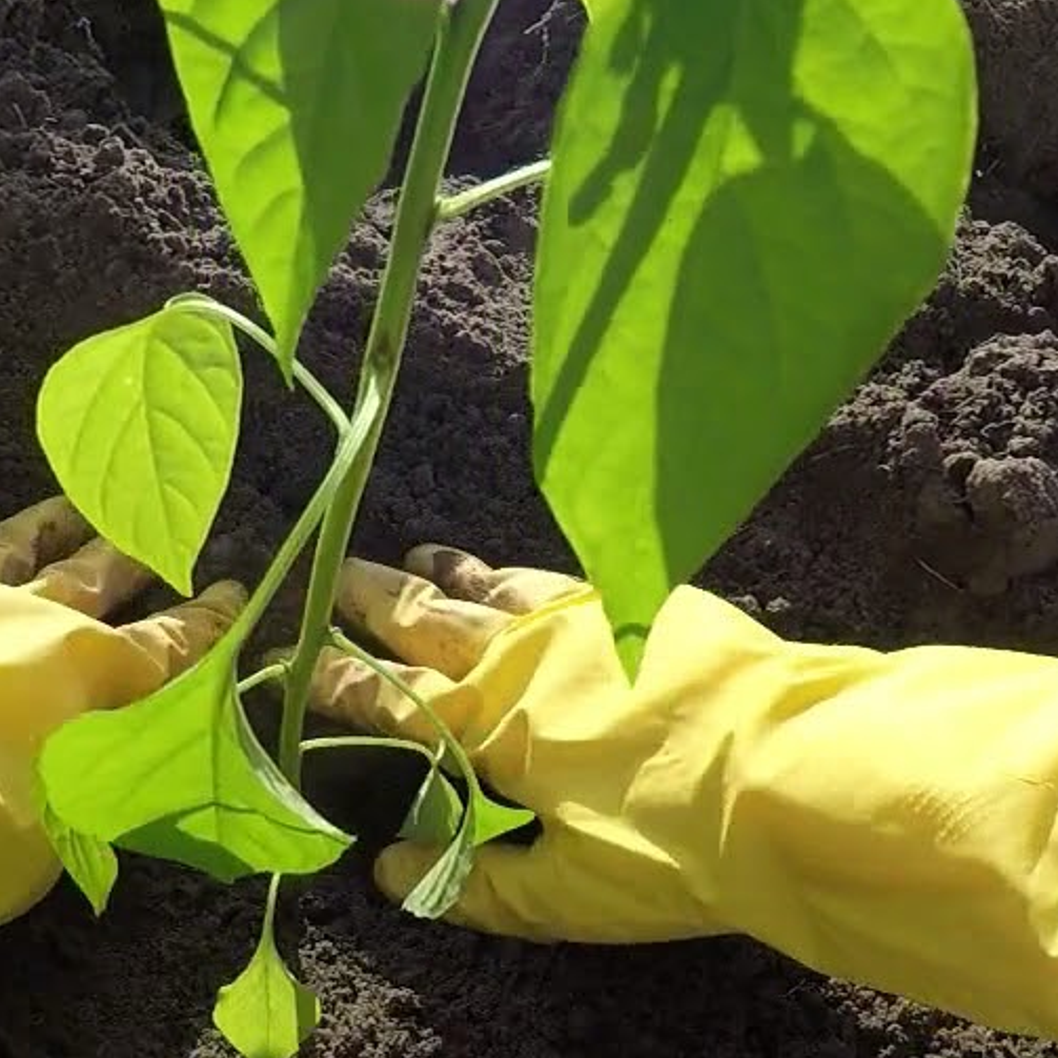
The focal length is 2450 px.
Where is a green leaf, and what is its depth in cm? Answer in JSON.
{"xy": [184, 781], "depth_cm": 52.5}
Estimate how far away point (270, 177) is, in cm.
38.9
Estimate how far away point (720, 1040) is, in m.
0.726
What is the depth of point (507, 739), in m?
0.715
